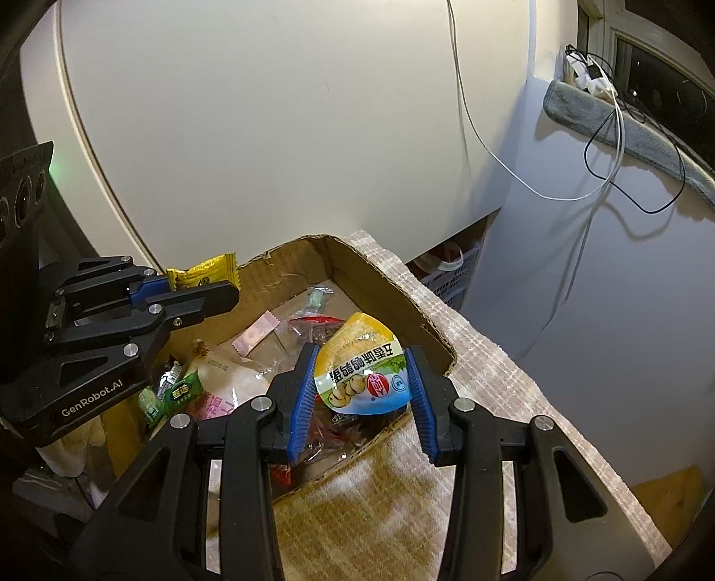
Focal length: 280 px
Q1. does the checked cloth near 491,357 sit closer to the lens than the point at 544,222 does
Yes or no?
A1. Yes

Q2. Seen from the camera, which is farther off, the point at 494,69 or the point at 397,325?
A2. The point at 494,69 is further away.

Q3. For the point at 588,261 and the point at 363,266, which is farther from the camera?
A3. That's the point at 588,261.

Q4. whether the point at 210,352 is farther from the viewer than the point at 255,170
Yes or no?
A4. No

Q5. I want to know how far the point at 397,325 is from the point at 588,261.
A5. approx 48.3 centimeters

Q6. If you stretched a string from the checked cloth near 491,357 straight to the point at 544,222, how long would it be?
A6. About 43.2 centimeters apart.

